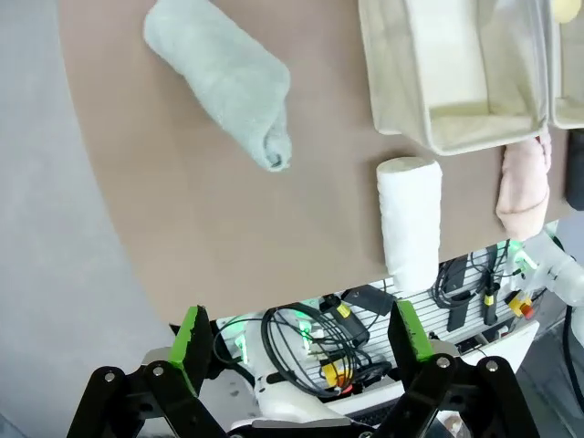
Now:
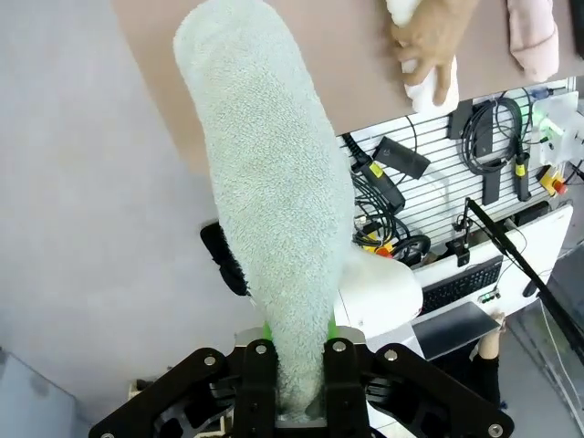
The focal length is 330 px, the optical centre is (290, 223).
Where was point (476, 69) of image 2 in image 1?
[457, 234]
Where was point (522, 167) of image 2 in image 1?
[491, 298]
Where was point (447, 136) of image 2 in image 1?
hidden
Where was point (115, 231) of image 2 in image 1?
[83, 300]
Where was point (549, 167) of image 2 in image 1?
[519, 292]
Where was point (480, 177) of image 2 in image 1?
[447, 310]
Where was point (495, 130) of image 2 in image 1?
[469, 265]
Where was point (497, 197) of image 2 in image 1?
[463, 323]
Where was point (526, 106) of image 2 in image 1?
[504, 241]
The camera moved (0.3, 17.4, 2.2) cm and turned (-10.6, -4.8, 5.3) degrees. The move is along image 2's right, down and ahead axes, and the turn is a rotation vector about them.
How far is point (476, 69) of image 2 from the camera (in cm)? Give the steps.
Same point in image 1: (457, 234)
Lens distortion: too large to triangulate
Depth ~ 49.9 cm
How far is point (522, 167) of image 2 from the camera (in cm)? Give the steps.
Same point in image 1: (491, 298)
Lens distortion: too large to triangulate
Depth ~ 79.2 cm
